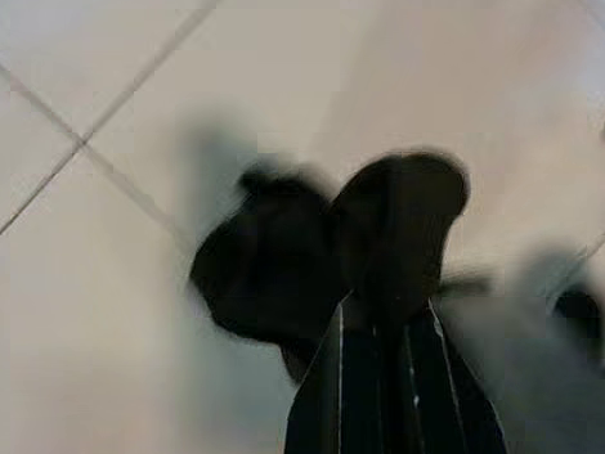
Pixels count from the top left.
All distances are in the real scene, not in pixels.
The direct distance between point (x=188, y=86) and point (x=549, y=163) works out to 46 centimeters.
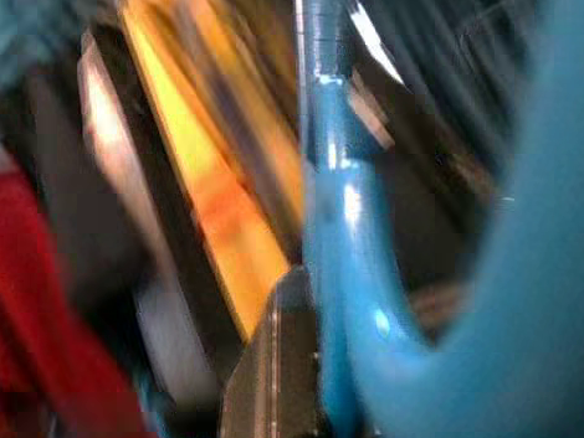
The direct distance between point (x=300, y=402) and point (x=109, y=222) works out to 35 centimeters.
